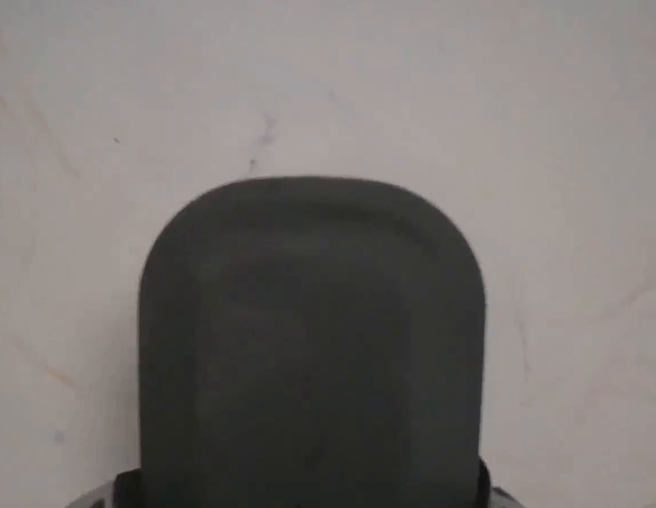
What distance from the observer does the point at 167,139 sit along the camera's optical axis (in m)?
0.11

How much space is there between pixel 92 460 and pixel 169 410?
3.6 cm

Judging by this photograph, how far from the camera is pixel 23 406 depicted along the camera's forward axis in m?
0.11

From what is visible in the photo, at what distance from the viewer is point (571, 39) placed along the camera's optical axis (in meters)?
0.12

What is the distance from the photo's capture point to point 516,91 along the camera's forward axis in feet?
0.38

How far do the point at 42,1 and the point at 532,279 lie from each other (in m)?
0.12

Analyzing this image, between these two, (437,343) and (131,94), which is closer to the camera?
(437,343)

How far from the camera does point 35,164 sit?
4.36 inches

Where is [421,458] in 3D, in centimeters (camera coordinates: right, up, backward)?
(1.6, -3.4, -9.1)

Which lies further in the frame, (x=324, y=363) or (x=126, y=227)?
(x=126, y=227)

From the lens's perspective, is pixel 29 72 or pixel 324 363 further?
pixel 29 72

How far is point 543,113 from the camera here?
11.6 cm

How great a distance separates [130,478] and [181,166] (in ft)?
0.21

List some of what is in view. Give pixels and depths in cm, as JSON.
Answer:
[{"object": "eraser", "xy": [313, 410], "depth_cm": 8.8}]

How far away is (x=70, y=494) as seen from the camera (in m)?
0.11

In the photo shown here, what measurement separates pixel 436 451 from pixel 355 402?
0.02 metres

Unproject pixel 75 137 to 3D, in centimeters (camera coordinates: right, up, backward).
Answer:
(-5.1, 2.5, -11.1)

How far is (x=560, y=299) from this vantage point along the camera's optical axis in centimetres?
11.7
